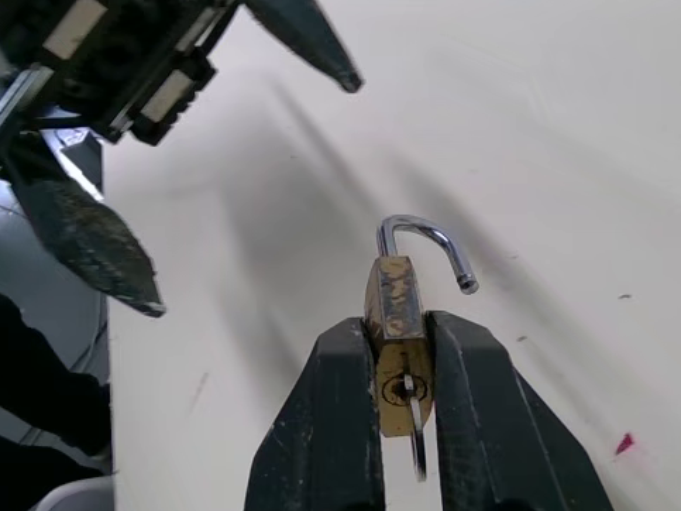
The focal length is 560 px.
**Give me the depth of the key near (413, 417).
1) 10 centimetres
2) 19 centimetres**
1) 10 centimetres

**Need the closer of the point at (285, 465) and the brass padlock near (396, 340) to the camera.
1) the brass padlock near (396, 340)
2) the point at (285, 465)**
2) the point at (285, 465)

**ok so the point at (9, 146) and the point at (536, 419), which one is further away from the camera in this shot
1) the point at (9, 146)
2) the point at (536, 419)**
1) the point at (9, 146)

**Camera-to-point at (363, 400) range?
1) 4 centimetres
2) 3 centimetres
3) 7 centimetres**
3) 7 centimetres

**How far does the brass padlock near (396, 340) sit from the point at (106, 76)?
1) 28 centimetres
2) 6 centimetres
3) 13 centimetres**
3) 13 centimetres

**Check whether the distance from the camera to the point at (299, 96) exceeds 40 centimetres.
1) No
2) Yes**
1) No

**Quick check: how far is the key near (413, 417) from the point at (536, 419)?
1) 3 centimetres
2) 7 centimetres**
1) 3 centimetres

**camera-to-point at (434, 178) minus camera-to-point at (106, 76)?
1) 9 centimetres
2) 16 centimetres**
1) 9 centimetres

